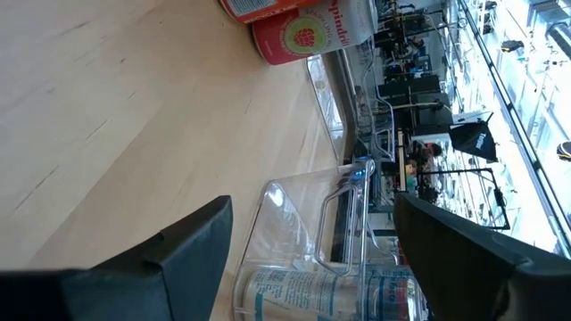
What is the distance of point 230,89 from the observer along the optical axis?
0.26 metres

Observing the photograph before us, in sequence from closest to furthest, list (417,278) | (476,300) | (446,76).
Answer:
1. (476,300)
2. (417,278)
3. (446,76)

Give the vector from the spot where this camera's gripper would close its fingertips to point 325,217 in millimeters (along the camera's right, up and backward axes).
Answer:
(27, -35, -152)

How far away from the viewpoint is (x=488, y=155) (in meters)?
2.57

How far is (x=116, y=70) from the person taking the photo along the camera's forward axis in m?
0.16

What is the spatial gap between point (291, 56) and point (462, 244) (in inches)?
10.60

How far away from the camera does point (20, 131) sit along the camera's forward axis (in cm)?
11.8

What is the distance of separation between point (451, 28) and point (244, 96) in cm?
484.8

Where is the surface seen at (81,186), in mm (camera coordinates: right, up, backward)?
(-97, -14, -138)

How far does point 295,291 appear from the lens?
0.22 m

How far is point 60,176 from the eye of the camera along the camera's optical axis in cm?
13.0

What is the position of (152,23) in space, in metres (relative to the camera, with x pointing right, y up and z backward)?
(-0.085, 0.087, -0.186)

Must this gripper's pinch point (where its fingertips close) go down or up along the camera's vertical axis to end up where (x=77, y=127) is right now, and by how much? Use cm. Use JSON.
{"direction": "up", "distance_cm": 3.3}

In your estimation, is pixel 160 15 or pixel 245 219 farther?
pixel 245 219

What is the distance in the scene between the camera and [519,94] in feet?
12.17

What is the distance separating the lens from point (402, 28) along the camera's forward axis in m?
4.02

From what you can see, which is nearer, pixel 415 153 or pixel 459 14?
pixel 415 153

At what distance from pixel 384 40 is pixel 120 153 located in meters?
4.50

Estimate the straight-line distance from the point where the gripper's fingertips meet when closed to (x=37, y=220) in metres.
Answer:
0.12

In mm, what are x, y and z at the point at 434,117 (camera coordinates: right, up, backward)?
(1727, 471, -3316)

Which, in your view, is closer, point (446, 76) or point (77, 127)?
point (77, 127)

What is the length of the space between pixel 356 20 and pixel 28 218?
0.27 meters

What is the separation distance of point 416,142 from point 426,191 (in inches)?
23.09

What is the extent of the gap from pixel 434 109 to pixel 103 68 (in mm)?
3717

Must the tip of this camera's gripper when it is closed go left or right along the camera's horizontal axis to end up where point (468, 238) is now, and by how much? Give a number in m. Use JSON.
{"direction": "right", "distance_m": 0.034}

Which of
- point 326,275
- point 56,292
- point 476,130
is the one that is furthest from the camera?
point 476,130

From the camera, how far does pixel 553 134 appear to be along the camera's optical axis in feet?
11.29
